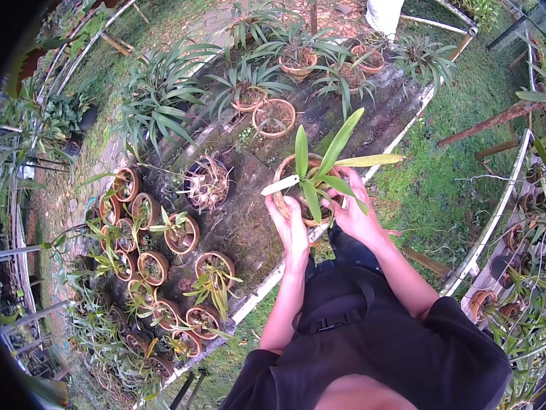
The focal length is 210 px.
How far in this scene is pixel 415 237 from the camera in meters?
1.254

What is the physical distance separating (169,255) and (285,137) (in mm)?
686

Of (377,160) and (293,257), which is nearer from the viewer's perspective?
(377,160)

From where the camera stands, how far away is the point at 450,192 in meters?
1.195

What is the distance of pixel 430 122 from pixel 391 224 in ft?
2.834

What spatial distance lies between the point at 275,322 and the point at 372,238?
9.99 inches

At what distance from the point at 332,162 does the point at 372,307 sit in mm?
257

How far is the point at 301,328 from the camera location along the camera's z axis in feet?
1.086

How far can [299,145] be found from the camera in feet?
0.945

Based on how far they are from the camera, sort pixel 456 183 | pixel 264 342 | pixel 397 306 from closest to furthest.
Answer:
pixel 397 306 → pixel 264 342 → pixel 456 183

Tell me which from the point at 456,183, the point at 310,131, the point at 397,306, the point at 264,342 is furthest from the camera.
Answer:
the point at 456,183

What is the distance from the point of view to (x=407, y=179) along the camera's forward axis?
1269 mm

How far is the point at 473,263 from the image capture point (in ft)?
2.029

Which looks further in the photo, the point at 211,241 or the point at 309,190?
the point at 211,241

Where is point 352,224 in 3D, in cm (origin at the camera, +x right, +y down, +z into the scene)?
(13.7, 3.4, 34.6)

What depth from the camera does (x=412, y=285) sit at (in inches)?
12.01

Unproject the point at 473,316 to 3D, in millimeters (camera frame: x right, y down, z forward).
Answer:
(942, 541, 540)

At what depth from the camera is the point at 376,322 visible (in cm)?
26.5

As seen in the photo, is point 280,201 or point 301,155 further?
point 280,201

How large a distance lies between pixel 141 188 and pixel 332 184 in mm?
875

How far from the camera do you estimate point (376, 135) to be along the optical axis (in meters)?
0.710

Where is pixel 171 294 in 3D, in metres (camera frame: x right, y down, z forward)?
(-0.477, 0.400, 0.818)

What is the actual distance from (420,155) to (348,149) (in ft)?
3.040
